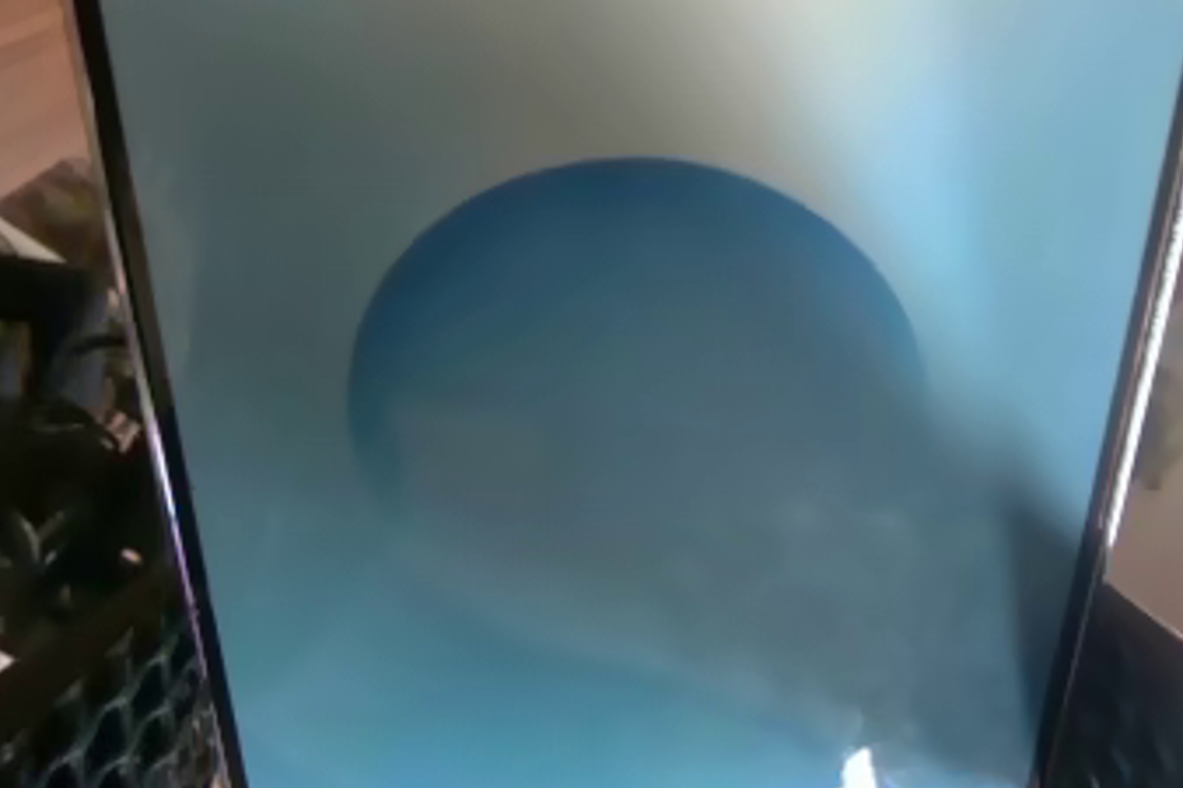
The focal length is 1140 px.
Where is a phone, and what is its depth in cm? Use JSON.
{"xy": [649, 33], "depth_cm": 6.9}
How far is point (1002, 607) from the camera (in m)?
0.086
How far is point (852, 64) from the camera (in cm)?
7.0
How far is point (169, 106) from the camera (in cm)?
7.2
